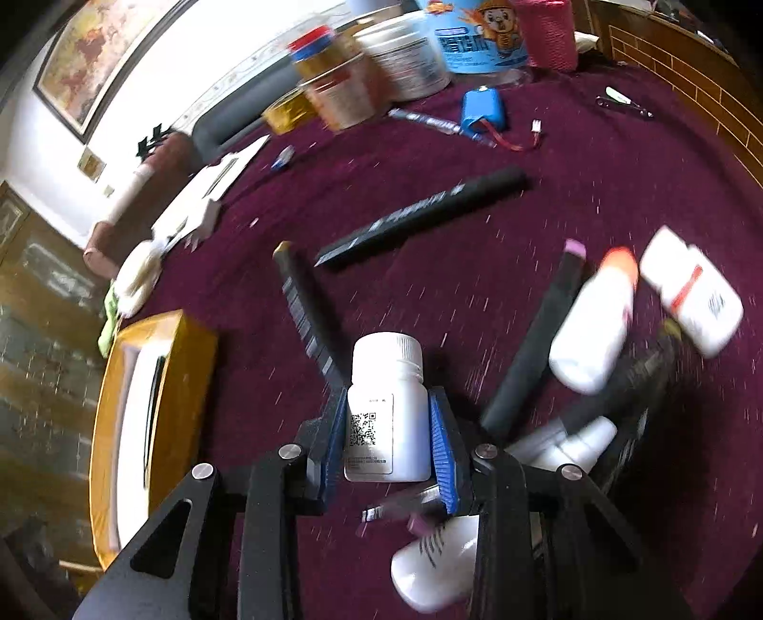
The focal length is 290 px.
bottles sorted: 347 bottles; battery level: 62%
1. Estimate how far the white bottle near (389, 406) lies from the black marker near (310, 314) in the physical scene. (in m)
0.080
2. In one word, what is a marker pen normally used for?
Writing
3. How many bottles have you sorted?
I have sorted 347 bottles.
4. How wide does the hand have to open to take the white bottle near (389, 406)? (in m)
0.031
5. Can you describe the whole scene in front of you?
I see a table covered with a dark purple cloth, with markers and small white bottles scattered over it. My gripper is around a white bottle with a printed label, and tubs and containers stand at the far end. A white wall with a framed picture is in the background on the left.
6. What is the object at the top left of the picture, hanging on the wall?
A framed picture
